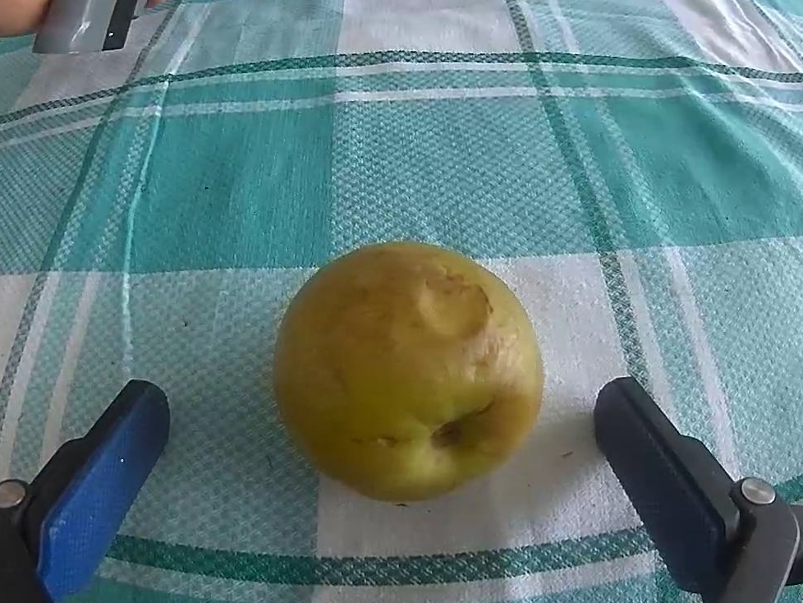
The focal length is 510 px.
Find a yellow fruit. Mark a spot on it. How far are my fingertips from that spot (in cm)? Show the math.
Where the fingertips would meet: at (382, 377), depth: about 12.9 cm
Yellow fruit: at (409, 368), depth: about 7.3 cm
Ahead = object depth - fingertip depth = 7.3 - 12.9 = -5.6 cm
Right of the fingertips: about 0.3 cm
Down from the fingertips: about -1.7 cm
Distance = sqrt(ahead^2 + right^2 + down^2) = sqrt((-5.6)^2 + 0.3^2 + (-1.7)^2) = 5.9 cm
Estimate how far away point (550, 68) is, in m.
0.19
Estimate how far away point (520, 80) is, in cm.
18.2
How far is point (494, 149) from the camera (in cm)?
16.0
